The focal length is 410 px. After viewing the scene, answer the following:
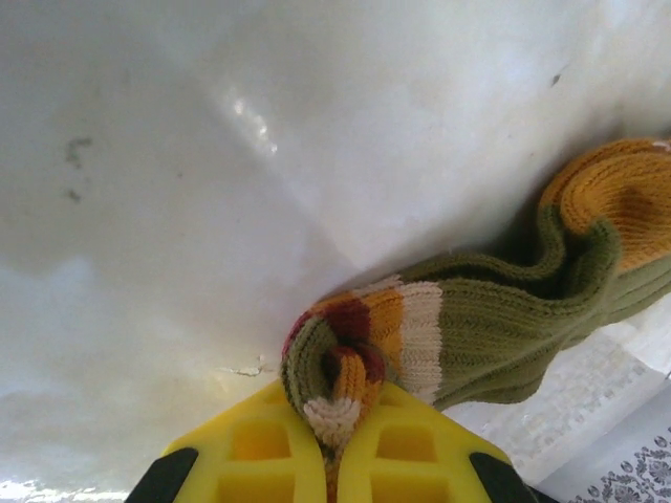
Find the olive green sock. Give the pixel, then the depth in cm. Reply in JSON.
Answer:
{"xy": [493, 335], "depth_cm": 9.2}

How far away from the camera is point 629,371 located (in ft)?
1.094

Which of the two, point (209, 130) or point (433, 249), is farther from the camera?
point (433, 249)

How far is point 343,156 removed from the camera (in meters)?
0.065

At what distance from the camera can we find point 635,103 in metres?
0.094

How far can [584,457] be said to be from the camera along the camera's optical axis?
622mm

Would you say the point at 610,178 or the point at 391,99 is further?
the point at 610,178

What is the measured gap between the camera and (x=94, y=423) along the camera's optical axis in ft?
0.253

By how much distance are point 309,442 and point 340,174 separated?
4.4 centimetres

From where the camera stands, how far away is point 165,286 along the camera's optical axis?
0.213 feet

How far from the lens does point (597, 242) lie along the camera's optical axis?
0.296 feet

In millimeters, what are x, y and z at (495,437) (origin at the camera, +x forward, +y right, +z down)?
(251, 102, 112)

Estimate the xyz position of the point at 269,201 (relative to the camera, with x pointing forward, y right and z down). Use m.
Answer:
(0.064, -0.009, -0.008)

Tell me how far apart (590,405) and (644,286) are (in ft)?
0.955

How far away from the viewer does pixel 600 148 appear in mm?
91

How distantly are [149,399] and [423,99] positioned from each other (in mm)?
75

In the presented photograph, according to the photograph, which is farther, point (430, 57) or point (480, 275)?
point (480, 275)
